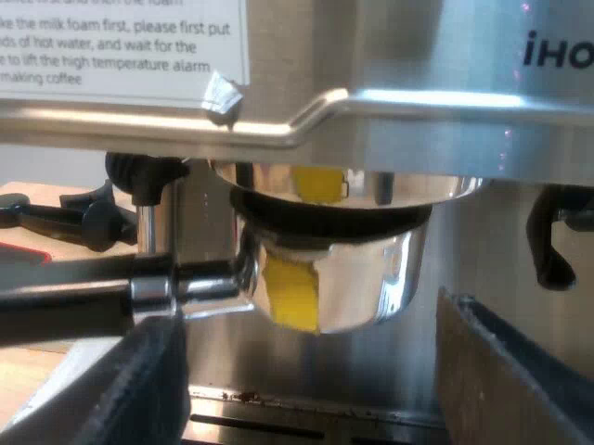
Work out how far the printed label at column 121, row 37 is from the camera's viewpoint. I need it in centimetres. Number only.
11.8

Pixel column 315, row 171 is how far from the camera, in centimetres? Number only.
13.8

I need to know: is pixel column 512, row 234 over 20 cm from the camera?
yes

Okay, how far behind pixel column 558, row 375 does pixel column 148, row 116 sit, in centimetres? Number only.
4.1

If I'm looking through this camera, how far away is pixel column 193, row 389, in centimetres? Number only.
29.8

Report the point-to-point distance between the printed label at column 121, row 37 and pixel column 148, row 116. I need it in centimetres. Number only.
1.7

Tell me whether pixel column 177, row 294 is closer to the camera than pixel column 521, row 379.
no

